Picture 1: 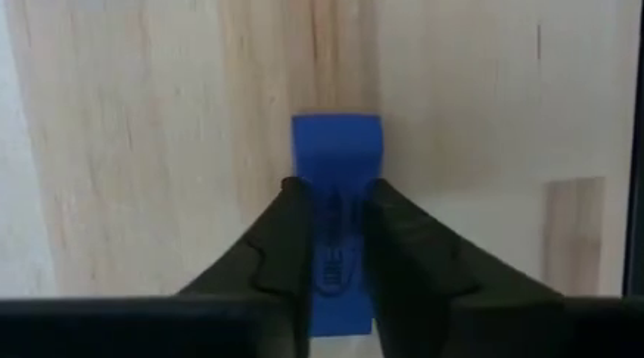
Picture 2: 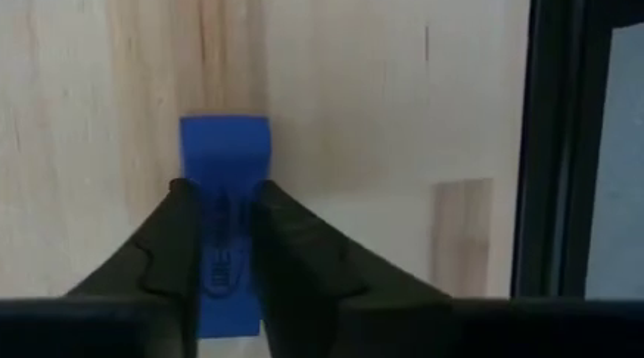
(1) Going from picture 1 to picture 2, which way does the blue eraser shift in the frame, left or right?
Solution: left
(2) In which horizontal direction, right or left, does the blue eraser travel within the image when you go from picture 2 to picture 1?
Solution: right
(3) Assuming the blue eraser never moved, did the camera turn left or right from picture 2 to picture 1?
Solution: left
